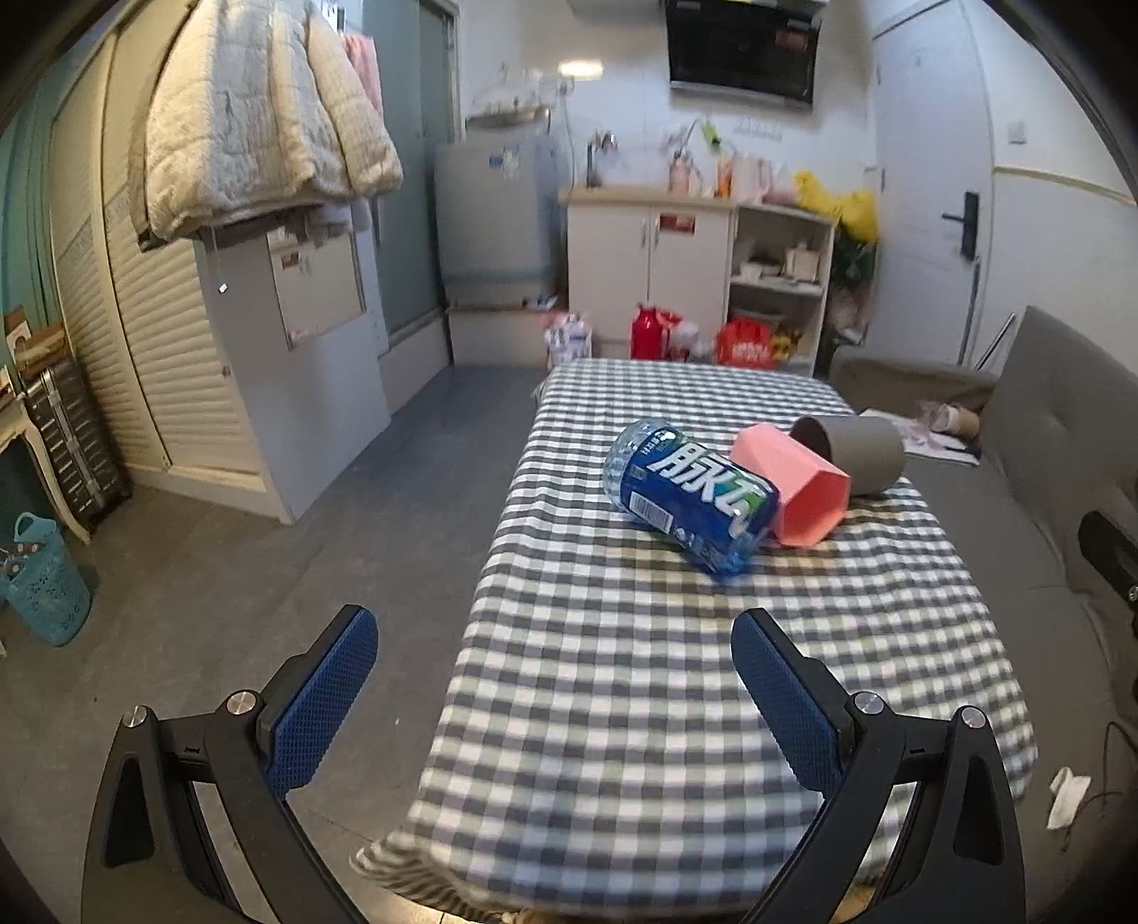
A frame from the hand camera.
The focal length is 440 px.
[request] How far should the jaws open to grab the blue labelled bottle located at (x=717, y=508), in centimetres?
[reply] 6.1 cm
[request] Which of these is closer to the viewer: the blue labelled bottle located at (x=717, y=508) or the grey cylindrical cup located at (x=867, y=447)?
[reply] the blue labelled bottle
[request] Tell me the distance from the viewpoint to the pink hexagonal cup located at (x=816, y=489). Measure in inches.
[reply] 10.3 in
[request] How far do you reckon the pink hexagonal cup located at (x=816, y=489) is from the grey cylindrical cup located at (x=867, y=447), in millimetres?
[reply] 88 mm
